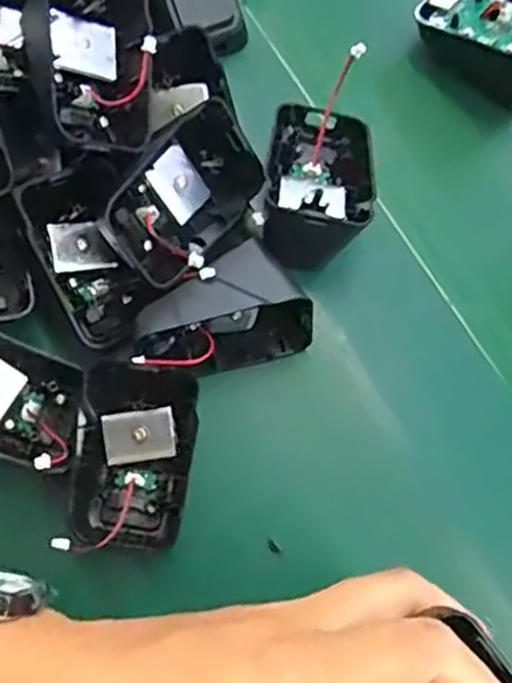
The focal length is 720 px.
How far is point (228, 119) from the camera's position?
0.285 m

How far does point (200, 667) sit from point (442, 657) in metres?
0.061

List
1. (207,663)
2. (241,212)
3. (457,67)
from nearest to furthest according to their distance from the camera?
(207,663) → (241,212) → (457,67)

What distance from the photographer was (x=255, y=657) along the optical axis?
18.0cm

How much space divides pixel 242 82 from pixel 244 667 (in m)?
0.278

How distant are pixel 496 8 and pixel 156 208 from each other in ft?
0.626

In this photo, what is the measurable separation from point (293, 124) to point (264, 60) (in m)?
0.066

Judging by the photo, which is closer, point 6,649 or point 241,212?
point 6,649

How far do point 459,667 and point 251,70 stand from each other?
0.943ft

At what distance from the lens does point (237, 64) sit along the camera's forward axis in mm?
358

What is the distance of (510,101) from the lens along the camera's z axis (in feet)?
1.170

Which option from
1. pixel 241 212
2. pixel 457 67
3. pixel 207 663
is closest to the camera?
pixel 207 663

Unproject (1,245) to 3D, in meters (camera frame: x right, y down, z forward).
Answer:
(-0.108, -0.040, 0.297)

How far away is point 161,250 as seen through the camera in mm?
285

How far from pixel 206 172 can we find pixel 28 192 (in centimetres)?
7.1

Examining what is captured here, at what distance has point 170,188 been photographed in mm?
287

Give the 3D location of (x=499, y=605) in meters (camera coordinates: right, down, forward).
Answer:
(0.166, 0.182, 0.496)

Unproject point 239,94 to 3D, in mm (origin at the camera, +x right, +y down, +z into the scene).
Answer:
(-9, -121, 360)

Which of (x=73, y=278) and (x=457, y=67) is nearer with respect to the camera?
(x=73, y=278)

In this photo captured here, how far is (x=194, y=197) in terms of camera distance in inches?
11.61

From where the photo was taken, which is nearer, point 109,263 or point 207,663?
point 207,663

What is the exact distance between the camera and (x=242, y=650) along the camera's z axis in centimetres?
18.2

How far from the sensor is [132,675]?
0.594ft
